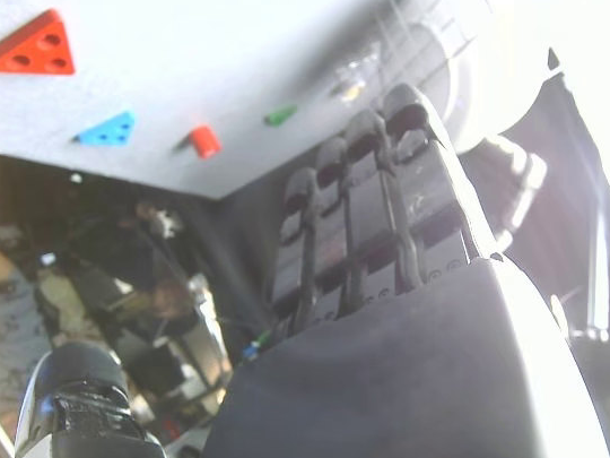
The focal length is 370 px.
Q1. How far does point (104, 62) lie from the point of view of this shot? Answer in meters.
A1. 0.288 metres from the camera.

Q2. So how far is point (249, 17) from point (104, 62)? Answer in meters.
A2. Best guess: 0.120 metres.

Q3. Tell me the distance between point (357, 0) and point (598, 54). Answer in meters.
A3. It's about 0.337 metres.

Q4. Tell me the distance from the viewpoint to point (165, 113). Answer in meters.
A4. About 0.409 metres.

